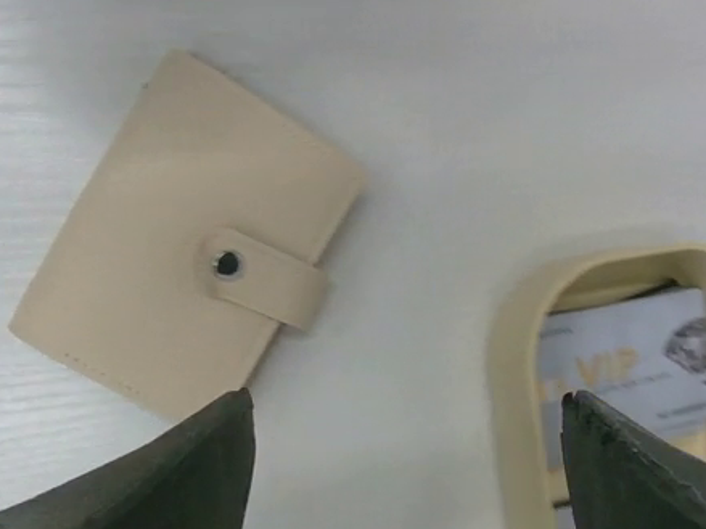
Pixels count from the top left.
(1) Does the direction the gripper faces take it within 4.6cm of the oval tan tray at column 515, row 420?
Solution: nope
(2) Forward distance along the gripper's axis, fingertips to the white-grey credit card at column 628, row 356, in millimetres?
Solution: That'd be 82mm.
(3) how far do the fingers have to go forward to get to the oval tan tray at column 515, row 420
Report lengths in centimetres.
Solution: Estimated 5.2cm.
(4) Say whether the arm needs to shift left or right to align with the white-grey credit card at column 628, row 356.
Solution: Confirmed: right.
